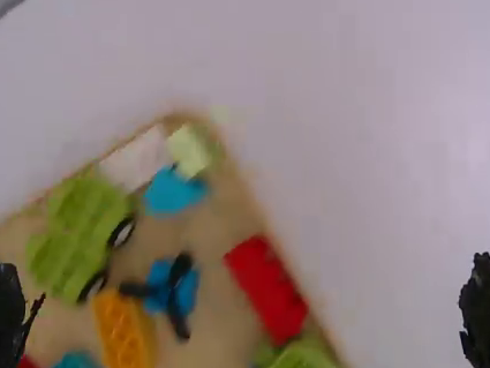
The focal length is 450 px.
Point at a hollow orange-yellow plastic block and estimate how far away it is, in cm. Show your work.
Position in the image: (125, 324)
Edges: (101, 340), (152, 331)
Size in the image = sqrt((152 - 101)**2 + (340 - 331)**2) = 52 px
Real size ~ 3.6 cm
Depth = focal length * real size / size in the image = 450 * 3.6 / 52 = 31.2 cm
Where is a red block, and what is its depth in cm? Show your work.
Position in the image: (257, 270)
Edges: (242, 244), (297, 335)
Size in the image = sqrt((297 - 242)**2 + (335 - 244)**2) = 106 px
Real size ~ 6.5 cm
Depth = focal length * real size / size in the image = 450 * 6.5 / 106 = 27.6 cm
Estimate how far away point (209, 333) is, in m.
0.322
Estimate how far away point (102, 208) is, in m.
0.319
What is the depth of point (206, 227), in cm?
32.8
